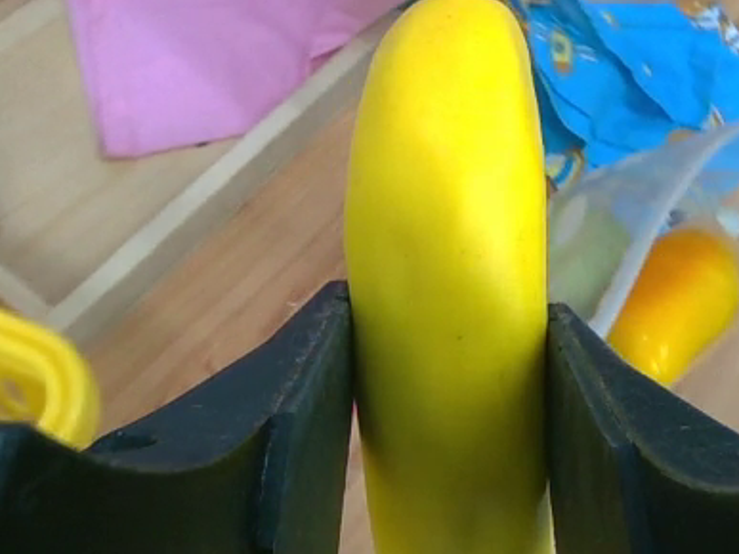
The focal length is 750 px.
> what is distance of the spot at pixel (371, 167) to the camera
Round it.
5 inches
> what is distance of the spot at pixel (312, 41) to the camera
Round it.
21 inches
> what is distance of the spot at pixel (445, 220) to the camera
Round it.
5 inches
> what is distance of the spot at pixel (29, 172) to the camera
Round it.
20 inches
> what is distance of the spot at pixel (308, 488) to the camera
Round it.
4 inches
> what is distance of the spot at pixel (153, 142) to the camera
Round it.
21 inches
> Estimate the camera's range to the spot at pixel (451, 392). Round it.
5 inches
